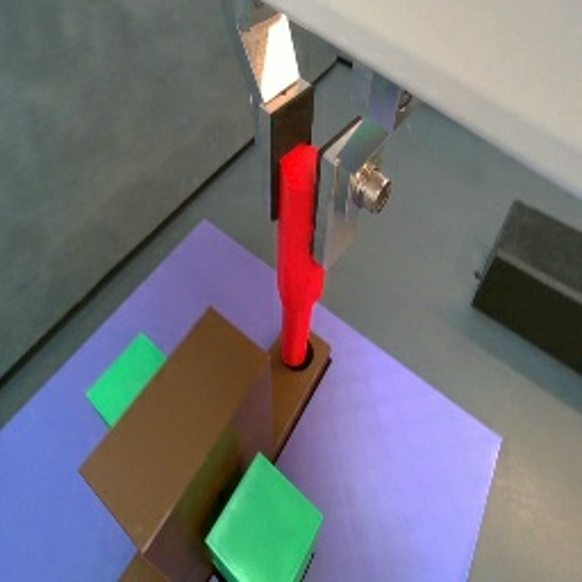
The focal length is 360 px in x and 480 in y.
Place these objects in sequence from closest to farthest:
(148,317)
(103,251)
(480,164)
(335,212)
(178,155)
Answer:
(335,212) < (148,317) < (103,251) < (178,155) < (480,164)

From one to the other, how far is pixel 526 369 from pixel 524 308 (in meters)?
0.037

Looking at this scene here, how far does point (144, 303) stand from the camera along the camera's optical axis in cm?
23.9

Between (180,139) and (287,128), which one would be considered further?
(180,139)

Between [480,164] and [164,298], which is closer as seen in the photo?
[164,298]

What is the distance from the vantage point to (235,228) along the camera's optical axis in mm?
355

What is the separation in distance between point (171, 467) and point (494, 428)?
0.790 ft

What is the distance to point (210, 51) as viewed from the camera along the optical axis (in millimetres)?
389

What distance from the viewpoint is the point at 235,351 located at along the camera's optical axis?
0.132 metres

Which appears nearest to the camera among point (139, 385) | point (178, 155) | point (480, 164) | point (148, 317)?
point (139, 385)

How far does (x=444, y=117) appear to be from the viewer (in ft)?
1.520

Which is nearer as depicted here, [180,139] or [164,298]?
[164,298]

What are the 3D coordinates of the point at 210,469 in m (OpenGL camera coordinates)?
(-0.025, -0.044, -0.119)

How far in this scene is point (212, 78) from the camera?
38.9cm

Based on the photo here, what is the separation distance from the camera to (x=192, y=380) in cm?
12.6

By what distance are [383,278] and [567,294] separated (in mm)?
135

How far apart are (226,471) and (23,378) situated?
0.226 m

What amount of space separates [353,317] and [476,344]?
0.334 feet

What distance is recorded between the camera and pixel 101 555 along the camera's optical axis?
0.167 meters

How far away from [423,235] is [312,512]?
0.920 ft

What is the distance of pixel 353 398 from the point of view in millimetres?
209

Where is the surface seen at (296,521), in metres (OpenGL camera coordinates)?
(0.005, -0.061, -0.126)

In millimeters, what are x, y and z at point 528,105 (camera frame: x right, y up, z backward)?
(38, 22, -55)
